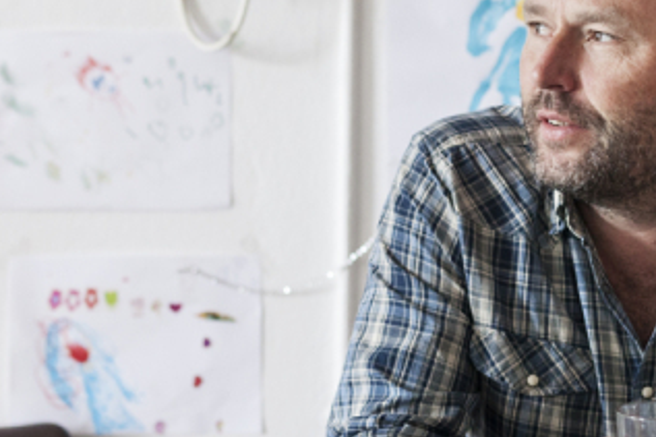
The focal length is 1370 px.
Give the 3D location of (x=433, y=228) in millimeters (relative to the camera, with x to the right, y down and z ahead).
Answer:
(113, 11, 1458)

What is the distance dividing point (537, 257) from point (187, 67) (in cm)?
76

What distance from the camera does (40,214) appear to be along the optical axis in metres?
2.04

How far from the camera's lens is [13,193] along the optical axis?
2038 millimetres

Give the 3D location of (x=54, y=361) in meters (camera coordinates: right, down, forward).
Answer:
(-0.40, 0.21, 2.03)

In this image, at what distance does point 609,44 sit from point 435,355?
38cm

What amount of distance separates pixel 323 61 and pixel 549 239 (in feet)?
2.19

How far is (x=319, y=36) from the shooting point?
2028mm

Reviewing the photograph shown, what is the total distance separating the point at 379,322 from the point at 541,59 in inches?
13.0

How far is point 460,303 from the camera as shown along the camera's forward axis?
56.2 inches

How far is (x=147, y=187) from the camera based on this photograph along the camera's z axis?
203 cm

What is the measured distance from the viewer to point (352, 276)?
2034 millimetres

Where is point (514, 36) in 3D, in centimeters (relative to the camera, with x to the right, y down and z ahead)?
(27, -27, 201)

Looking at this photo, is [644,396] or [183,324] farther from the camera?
[183,324]

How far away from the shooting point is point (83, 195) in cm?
203

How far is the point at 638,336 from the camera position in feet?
4.78

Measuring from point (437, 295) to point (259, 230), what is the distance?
0.65 meters

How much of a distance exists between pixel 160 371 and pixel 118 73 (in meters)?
0.44

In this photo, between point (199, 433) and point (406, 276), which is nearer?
point (406, 276)

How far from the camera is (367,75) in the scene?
2031 mm

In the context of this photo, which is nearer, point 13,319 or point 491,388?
point 491,388
